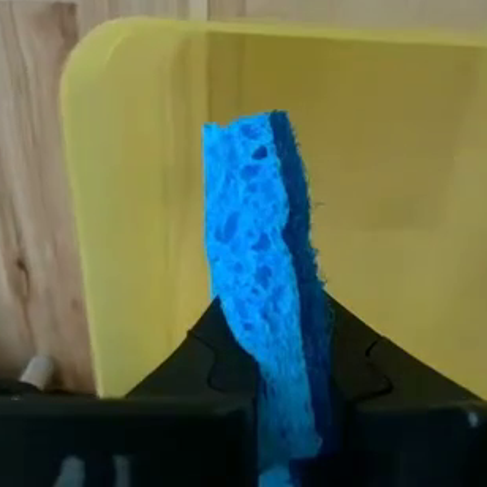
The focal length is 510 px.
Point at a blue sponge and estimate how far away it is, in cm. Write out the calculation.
Pixel: (263, 264)
Endpoints: (221, 304), (321, 285)
Span in pixels = sqrt((321 - 221)^2 + (304 - 285)^2) = 102 px
Actual span: about 1.5 cm
Depth = focal length * actual span / span in pixels = 510 * 1.5 / 102 = 7.5 cm
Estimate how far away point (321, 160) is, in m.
0.182
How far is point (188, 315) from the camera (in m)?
0.217
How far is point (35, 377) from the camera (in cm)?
23.2
